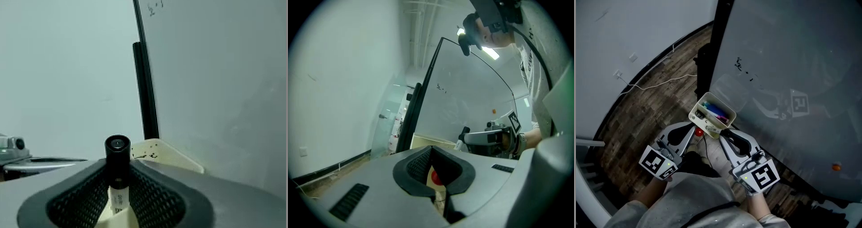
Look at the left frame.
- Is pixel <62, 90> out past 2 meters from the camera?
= no
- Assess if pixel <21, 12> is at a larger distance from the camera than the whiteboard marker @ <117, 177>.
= yes
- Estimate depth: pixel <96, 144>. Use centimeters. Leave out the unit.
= 135
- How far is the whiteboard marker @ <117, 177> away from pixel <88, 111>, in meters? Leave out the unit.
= 1.27
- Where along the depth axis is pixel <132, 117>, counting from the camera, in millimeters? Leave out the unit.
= 1409
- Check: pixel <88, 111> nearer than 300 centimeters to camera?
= yes
